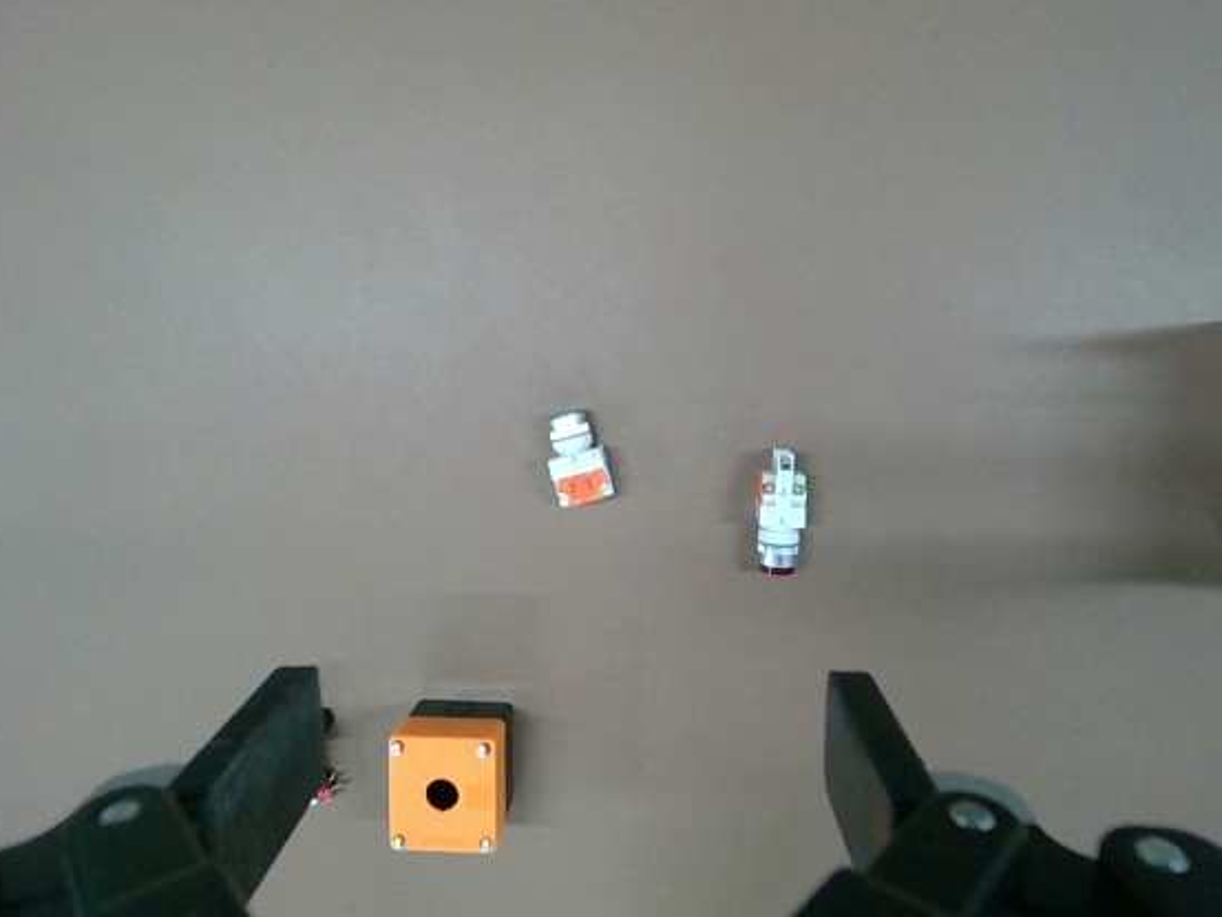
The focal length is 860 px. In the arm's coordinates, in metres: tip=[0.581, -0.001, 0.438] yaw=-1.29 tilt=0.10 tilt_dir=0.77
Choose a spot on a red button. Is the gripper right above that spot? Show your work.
Red button: at (781, 511)
Spot straight below the gripper: (646, 486)
Gap right in the picture: about 0.090 m
Gap up in the picture: about -0.013 m
Picture right, in the arm's axes = (cos(yaw), sin(yaw)) = (cos(-1.29), sin(-1.29)) = (0.277, -0.961)
Picture up, in the arm's axes = (-sin(yaw), cos(yaw)) = (0.961, 0.277)
Move = gap right * picture right + gap up * picture up = 0.090 * (0.277, -0.961) + (-0.013) * (0.961, 0.277) = (0.012, -0.090) m
Target = tip + move = (0.581, -0.001) + (0.012, -0.090) = (0.593, -0.091) m
Length of the move = sqrt(0.012^2 + (-0.090)^2) = 0.091 m
Lined up (within 0.02 m)? 0.091 >= 0.02, so no
